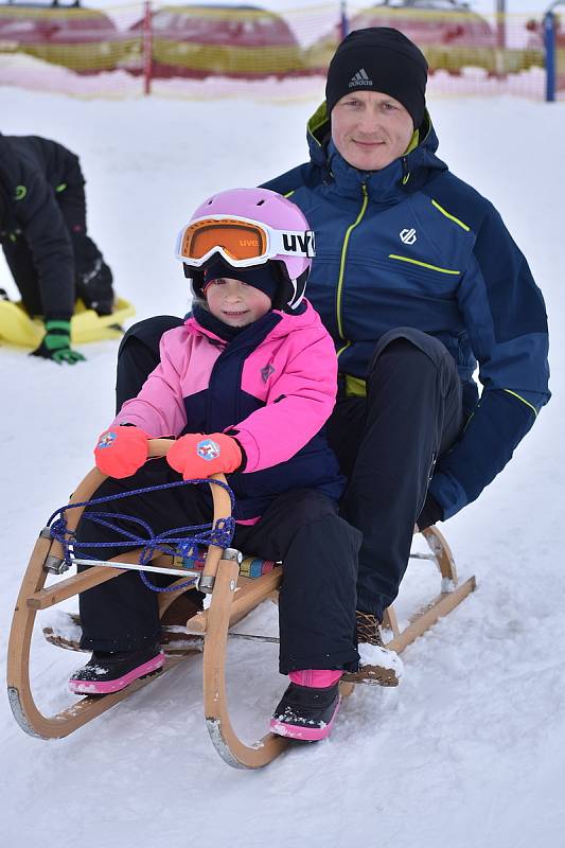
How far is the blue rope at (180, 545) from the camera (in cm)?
234.0
